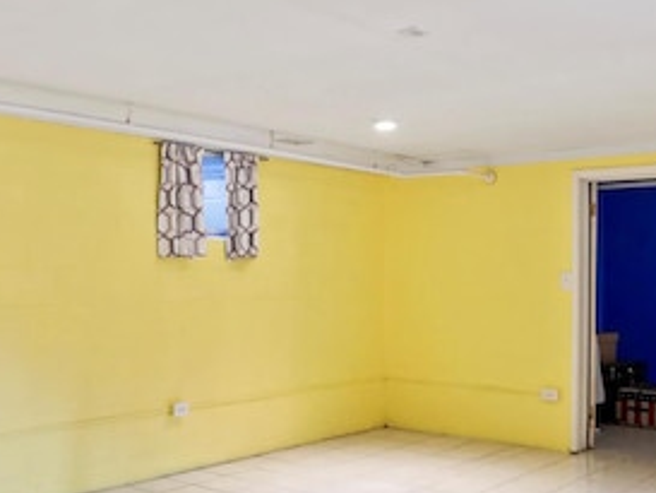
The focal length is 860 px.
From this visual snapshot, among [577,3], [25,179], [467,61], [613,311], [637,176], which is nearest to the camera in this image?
[577,3]

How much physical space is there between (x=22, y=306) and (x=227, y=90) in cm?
170

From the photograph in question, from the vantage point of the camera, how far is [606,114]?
5492mm

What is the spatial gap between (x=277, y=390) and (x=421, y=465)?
3.92 feet

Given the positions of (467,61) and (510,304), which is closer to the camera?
(467,61)

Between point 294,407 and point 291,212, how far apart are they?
1.54 metres

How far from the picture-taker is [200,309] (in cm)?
594

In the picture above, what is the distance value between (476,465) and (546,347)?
46.8 inches

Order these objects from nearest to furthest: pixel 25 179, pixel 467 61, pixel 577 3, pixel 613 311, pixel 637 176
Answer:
pixel 577 3
pixel 467 61
pixel 25 179
pixel 637 176
pixel 613 311

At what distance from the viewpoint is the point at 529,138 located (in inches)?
252

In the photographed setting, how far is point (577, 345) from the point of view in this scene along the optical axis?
6.94 metres

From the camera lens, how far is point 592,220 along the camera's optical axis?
7.06 meters

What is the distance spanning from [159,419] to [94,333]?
82 centimetres

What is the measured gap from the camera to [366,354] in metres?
7.63

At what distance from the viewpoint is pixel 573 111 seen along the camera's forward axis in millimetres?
5393

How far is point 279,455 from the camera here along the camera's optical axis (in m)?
6.47

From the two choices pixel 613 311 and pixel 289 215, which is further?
pixel 613 311

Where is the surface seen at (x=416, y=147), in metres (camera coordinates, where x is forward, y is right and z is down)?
(6.77, 0.65, -0.74)

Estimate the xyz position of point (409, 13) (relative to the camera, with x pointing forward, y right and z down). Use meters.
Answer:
(3.29, 0.29, -0.86)

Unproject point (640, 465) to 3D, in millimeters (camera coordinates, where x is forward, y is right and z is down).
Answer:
(6623, 2232, 1604)

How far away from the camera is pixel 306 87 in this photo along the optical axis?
4.56m

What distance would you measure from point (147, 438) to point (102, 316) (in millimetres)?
912

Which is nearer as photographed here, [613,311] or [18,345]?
[18,345]
